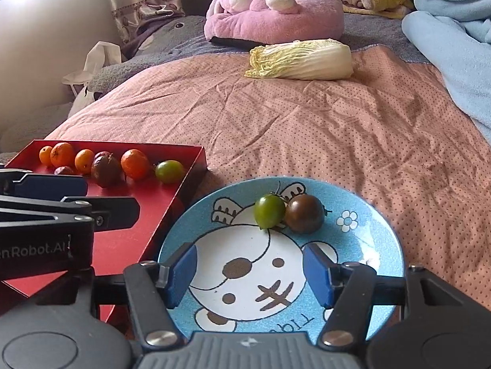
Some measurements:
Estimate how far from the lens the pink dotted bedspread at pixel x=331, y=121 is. about 406mm
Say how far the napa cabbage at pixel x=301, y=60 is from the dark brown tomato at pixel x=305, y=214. about 346mm
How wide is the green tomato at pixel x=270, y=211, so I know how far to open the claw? about 34mm
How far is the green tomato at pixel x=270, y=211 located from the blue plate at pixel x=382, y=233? about 107mm
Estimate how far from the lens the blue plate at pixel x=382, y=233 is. about 242mm
